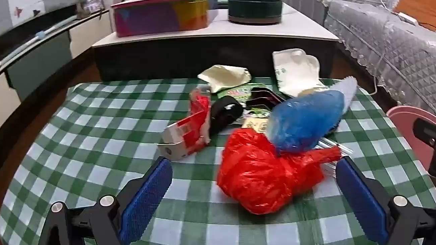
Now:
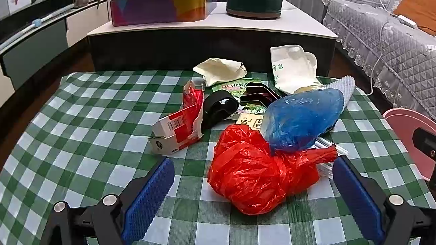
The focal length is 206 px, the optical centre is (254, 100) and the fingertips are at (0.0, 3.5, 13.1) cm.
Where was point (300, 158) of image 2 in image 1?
[304, 159]
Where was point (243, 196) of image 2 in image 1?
[251, 196]
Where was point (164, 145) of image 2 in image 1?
[173, 151]
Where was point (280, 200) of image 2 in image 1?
[287, 199]
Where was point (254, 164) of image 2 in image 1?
[260, 165]
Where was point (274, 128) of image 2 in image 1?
[278, 131]
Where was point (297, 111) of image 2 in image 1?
[300, 114]
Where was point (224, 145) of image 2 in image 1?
[231, 148]
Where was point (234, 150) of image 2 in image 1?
[241, 152]
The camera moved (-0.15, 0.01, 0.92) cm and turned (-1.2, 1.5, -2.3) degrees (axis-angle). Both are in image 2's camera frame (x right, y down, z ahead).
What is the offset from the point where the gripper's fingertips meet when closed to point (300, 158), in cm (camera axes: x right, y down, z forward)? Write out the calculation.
In image 1: (304, 159)
Lens distortion: small
Corrected for the turn = (304, 159) rotated by (1.2, -1.5, 2.3) degrees = (296, 156)
Disparity in x = 296 - 300 = -4 px, too small to triangulate
Depth ≈ 19.4 cm
Right of the camera ≈ 4.5 cm
Down from the camera ≈ 5.8 cm
Offset = (right, down, depth) - fingertips = (4.5, 5.8, 19.4) - (0.0, 3.5, 13.1) = (4.5, 2.3, 6.3) cm
Between the fingers? no
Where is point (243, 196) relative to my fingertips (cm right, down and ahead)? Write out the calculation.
In image 1: (251, 196)
Lens distortion: small
Corrected for the turn = (251, 196) rotated by (1.2, -1.5, 2.3) degrees = (242, 191)
Disparity in y = 191 - 196 = -5 px, too small to triangulate
Depth ≈ 16.1 cm
Right of the camera ≈ -0.9 cm
Down from the camera ≈ 8.2 cm
Offset = (right, down, depth) - fingertips = (-0.9, 8.2, 16.1) - (0.0, 3.5, 13.1) = (-0.9, 4.7, 3.0) cm
Between the fingers? no
